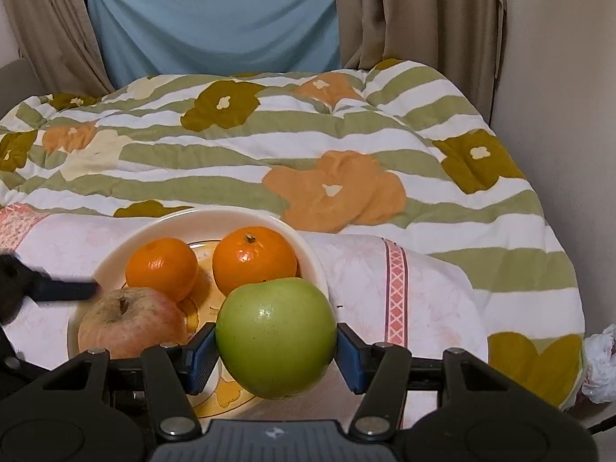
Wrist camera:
The real-world width of the green apple is close to 5 centimetres.
As the crow flies, the striped flowered quilt at 385,151 to the green apple at 277,329 is 64 centimetres.
Of the striped flowered quilt and the green apple, the one farther from the camera is the striped flowered quilt.
